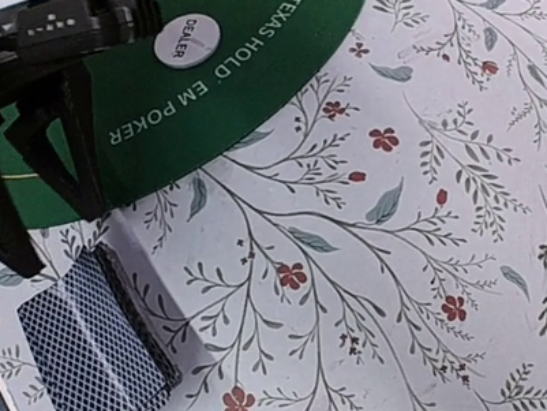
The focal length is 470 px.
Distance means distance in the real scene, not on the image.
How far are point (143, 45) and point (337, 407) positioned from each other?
0.877 ft

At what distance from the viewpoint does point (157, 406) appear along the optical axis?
0.203 metres

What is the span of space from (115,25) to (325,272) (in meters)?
0.162

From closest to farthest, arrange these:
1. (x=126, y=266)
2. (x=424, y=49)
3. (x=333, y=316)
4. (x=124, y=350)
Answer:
(x=124, y=350), (x=333, y=316), (x=126, y=266), (x=424, y=49)

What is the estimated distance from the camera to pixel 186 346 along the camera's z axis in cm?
23.8

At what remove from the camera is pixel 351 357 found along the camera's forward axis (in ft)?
0.739

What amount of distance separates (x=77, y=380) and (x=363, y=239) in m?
0.167

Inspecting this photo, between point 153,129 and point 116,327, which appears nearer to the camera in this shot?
point 116,327

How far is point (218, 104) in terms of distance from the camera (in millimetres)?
286

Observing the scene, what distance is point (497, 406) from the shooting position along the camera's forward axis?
205 millimetres

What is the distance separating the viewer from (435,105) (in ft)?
0.883

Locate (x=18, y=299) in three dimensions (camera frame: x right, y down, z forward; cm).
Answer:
(-16.1, 5.8, 26.0)

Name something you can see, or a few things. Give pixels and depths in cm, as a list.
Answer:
- deck (93, 344): 21.3 cm
- white dealer button (188, 37): 30.6 cm

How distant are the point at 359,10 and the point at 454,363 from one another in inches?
9.28

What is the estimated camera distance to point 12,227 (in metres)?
0.177

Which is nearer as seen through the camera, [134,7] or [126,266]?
[134,7]

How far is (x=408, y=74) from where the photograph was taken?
28.0 centimetres

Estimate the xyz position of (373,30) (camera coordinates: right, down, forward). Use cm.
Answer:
(6.6, -11.9, 29.5)
